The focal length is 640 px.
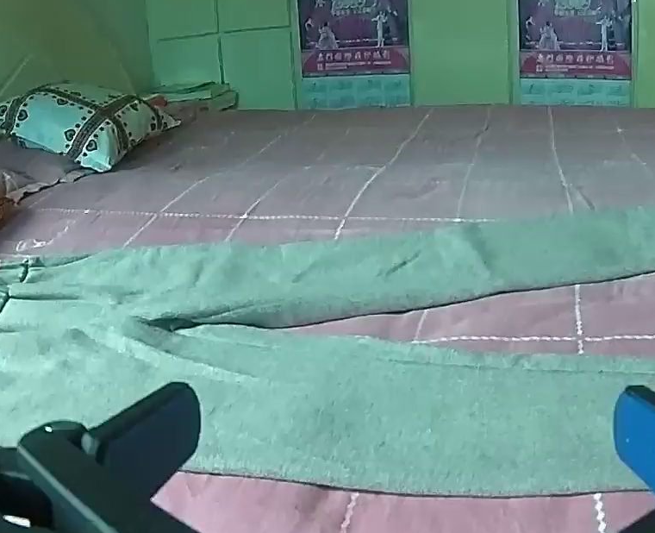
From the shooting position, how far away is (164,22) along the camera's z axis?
2.23m

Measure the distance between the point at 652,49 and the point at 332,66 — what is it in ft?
3.63

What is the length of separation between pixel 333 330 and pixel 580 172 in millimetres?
573

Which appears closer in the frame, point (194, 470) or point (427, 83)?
point (194, 470)

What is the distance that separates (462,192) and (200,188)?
1.423 feet

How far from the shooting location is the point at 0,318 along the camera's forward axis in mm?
650

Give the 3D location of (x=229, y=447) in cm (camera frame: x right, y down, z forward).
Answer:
(-7.1, 12.7, 43.9)

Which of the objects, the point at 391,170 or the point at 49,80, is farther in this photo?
the point at 49,80

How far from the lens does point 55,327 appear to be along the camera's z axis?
629 mm

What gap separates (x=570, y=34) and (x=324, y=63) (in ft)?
2.78

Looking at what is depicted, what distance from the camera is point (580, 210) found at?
2.663 feet

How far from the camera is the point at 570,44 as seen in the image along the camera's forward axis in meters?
1.93

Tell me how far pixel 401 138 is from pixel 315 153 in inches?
7.50

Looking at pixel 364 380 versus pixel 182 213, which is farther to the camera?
pixel 182 213

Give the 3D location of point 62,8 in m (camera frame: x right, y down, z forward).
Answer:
(-0.813, -0.750, 1.697)

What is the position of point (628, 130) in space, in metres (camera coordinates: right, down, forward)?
(0.620, -0.281, 1.208)

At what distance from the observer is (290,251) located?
2.582 ft

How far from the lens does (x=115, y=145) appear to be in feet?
4.20

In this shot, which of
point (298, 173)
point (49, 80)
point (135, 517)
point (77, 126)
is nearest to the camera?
point (135, 517)

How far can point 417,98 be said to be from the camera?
2.14 meters

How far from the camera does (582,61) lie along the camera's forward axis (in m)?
1.94

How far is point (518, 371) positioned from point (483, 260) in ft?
0.79

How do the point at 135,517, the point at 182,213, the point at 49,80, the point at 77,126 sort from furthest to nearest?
the point at 49,80 → the point at 77,126 → the point at 182,213 → the point at 135,517
